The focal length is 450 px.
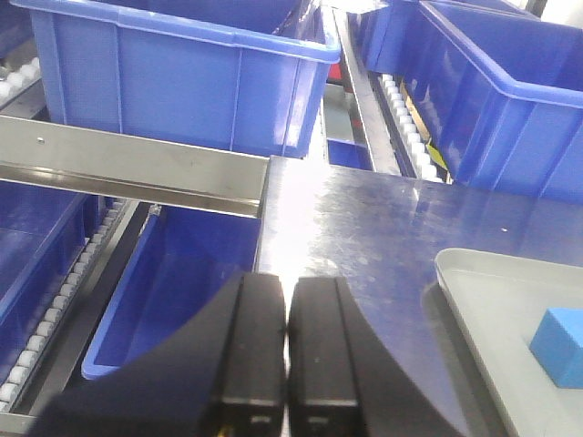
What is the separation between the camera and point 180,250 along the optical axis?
1.27 metres

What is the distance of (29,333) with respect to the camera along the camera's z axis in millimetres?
983

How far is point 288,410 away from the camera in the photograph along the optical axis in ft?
0.26

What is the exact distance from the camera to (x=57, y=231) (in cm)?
106.3

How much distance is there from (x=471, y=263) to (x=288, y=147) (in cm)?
26.8

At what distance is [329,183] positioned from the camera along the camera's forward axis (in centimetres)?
52.1

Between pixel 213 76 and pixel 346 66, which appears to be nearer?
pixel 213 76

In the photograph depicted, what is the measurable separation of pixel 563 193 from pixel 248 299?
0.59 metres

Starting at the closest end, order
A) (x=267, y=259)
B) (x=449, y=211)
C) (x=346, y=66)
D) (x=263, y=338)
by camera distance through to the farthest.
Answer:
(x=263, y=338) < (x=267, y=259) < (x=449, y=211) < (x=346, y=66)

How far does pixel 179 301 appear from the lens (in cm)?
112.8

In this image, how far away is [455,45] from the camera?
0.64m

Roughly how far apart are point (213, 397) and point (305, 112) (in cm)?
49.7

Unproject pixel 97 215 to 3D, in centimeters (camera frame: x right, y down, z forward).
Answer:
(-54.0, 5.4, 130.8)

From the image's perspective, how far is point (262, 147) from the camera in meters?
0.57

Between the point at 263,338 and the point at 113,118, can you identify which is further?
the point at 113,118

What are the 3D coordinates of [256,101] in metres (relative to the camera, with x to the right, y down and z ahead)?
(-0.032, -0.113, 0.536)

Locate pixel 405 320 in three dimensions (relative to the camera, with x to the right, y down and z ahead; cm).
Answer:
(9.0, 9.2, 33.3)

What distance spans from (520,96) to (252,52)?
0.980 feet

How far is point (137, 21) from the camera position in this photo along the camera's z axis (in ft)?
1.54

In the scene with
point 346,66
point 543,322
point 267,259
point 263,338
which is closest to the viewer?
point 263,338

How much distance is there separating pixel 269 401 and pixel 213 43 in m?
0.47

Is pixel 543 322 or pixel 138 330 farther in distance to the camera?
pixel 138 330

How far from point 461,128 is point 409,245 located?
25.3 centimetres
